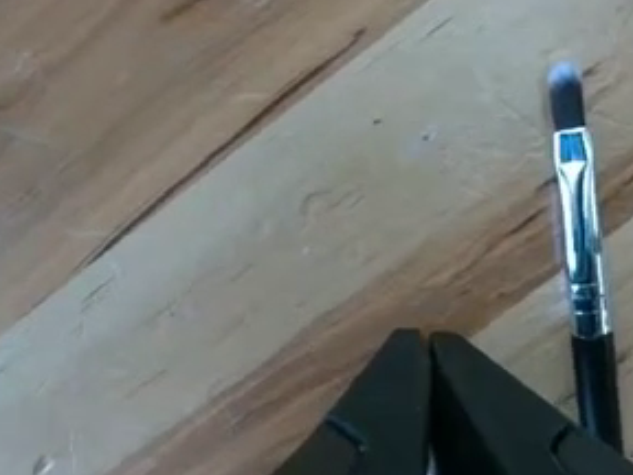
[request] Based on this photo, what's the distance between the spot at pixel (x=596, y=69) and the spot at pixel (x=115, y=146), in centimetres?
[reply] Around 7.1 centimetres, point to point.
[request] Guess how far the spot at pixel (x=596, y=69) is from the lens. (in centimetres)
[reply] Depth: 10.2 centimetres.
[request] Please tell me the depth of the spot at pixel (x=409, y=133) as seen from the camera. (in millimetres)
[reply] I'd estimate 103 millimetres.
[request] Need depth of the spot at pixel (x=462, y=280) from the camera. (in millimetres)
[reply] Depth: 106 millimetres.
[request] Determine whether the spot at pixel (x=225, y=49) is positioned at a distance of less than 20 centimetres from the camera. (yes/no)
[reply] yes
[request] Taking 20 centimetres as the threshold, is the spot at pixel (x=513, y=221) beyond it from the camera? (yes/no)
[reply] no
